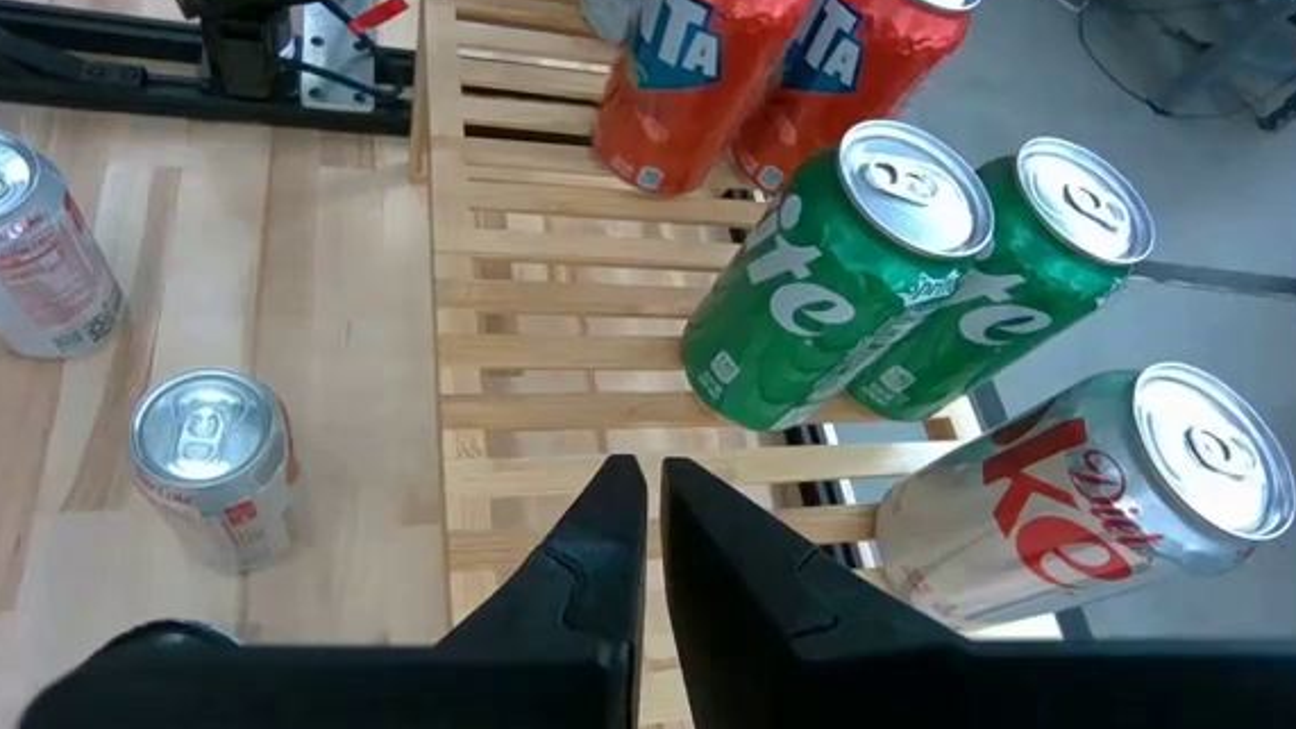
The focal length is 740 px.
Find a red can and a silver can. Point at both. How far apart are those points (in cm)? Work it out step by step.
Red can: pixel (720, 19), depth ≈ 27.2 cm
Silver can: pixel (1124, 489), depth ≈ 20.3 cm
Offset in the image plane ≈ 19.1 cm
Depth offset = 27.2 - 20.3 = 6.9 cm
Total distance = √(offset in the image plane² + depth offset²) = √(19.1² + 6.9²) = 20.3 cm
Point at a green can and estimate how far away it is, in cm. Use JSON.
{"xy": [852, 262], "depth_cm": 22.0}
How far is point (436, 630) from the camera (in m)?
0.40
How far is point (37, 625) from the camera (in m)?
0.35
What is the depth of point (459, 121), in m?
0.35
